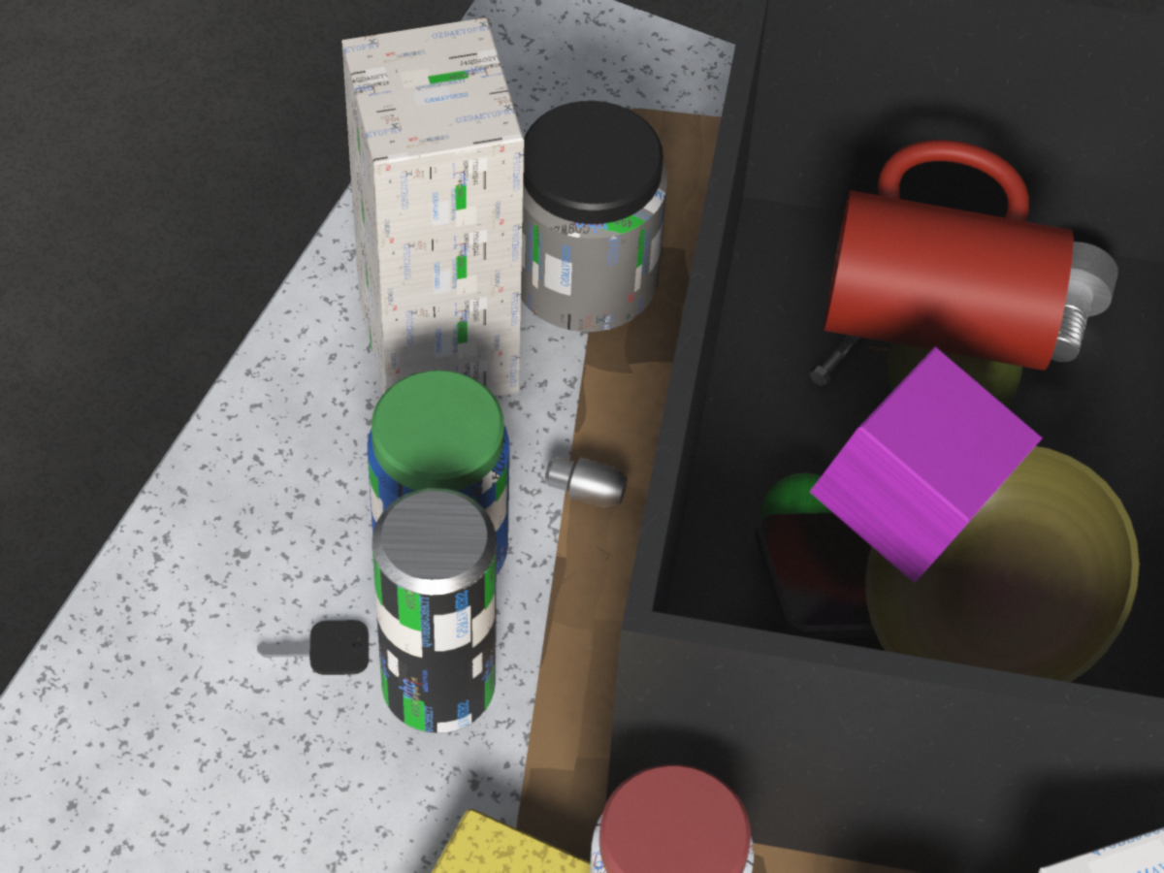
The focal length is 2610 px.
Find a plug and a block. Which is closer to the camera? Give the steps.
Plug: pixel (587, 481), depth ≈ 126.0 cm
Block: pixel (924, 464), depth ≈ 110.3 cm
Depths: 110.3 < 126.0
Closer to the camera: block
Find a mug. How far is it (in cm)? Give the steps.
Pixel: (950, 268)
Opposite edges: (841, 226), (1070, 268)
Size in the image = sqrt((1070 - 841)^2 + (268 - 226)^2) = 233 px
True size ≈ 10.6 cm
Distance = focal length * true size / size in the image = 2610 * 10.6 / 233 = 118.7 cm
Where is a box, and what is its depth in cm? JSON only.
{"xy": [436, 202], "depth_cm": 117.3}
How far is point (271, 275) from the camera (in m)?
2.19
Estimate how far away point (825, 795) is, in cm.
112.6
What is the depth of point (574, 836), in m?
1.18
